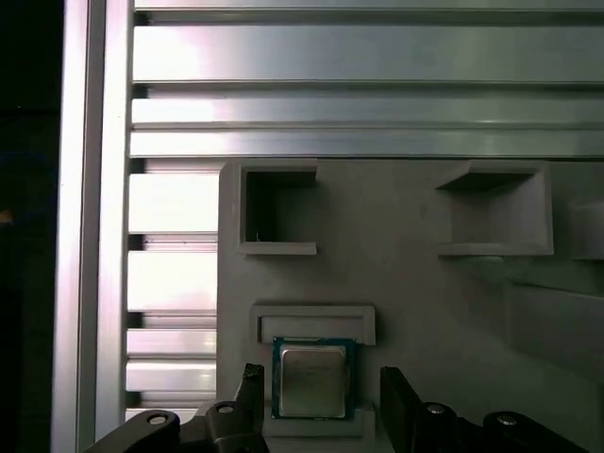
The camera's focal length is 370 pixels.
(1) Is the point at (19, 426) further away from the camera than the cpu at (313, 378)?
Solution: yes
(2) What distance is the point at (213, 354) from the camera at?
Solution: 18.9 cm
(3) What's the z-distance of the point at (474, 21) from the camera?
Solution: 19.9 cm
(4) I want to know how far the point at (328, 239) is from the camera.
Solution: 18.5 cm
